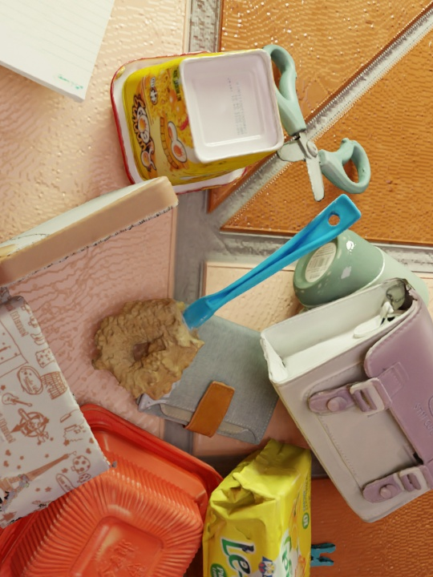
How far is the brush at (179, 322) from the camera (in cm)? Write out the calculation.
Edges: (128, 391), (343, 195)
Physical size across the view ≈ 24.1 cm
Size in pixels = √((343 − 128)² + (391 − 195)²) = 291 px
Focal length ≈ 740 px
Depth = focal length × physical size / size in pixels = 740 × 24.1 / 291 = 61.3 cm
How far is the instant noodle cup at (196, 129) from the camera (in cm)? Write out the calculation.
Edges: (115, 120), (281, 121)
Physical size across the view ≈ 13.3 cm
Size in pixels = √((281 − 115)² + (121 − 120)²) = 166 px
Depth = focal length × physical size / size in pixels = 740 × 13.3 / 166 = 59.3 cm
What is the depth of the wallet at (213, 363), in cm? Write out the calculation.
Edges: (139, 397), (263, 438)
Physical size across the view ≈ 11.7 cm
Size in pixels = √((263 − 139)² + (438 − 397)²) = 131 px
Depth = focal length × physical size / size in pixels = 740 × 11.7 / 131 = 66.1 cm
